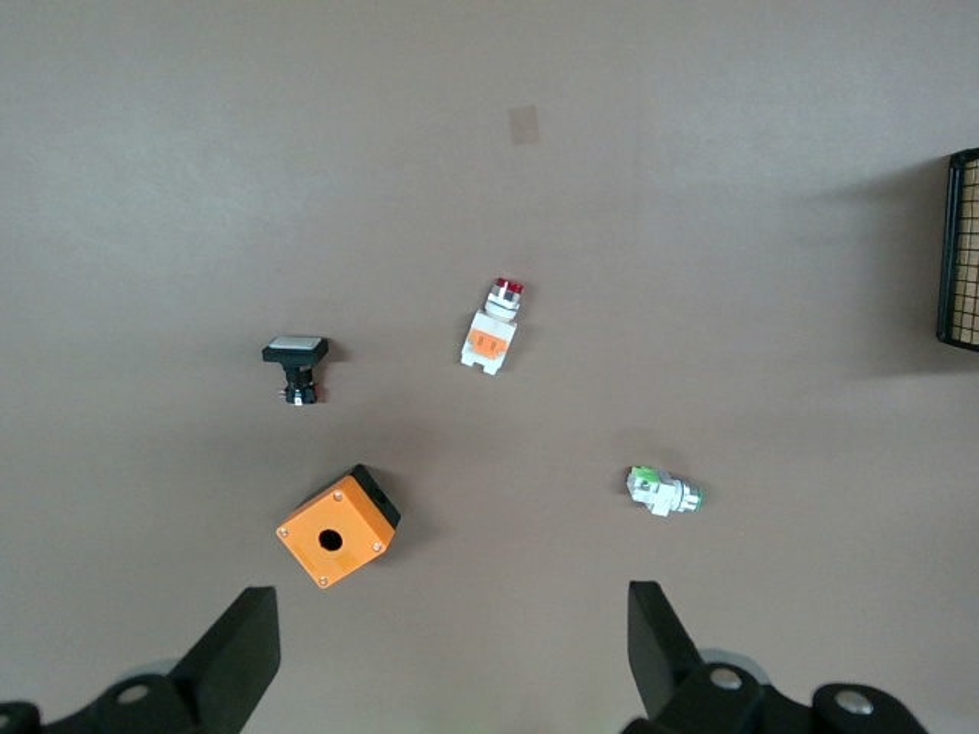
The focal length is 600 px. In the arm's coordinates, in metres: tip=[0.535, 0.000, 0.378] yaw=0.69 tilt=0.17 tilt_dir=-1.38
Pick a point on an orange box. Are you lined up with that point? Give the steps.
Orange box: pixel (341, 528)
Where the gripper would land: (517, 341)
Error right in the picture ≈ -0.154 m
Error up in the picture ≈ -0.155 m
Picture right, in the arm's axes = (cos(yaw), sin(yaw)) = (cos(0.69), sin(0.69)) = (0.771, 0.637)
Picture up, in the arm's axes = (-sin(yaw), cos(yaw)) = (-0.637, 0.771)
Move = error right * picture right + error up * picture up = -0.154 * (0.771, 0.637) + (-0.155) * (-0.637, 0.771) = (-0.020, -0.218) m
Goal = tip + move = (0.535, 0.000) + (-0.020, -0.218) = (0.515, -0.218) m
Length of the move = sqrt((-0.020)^2 + (-0.218)^2) = 0.219 m
Lined up (within 0.02 m)? 0.219 >= 0.02, so no
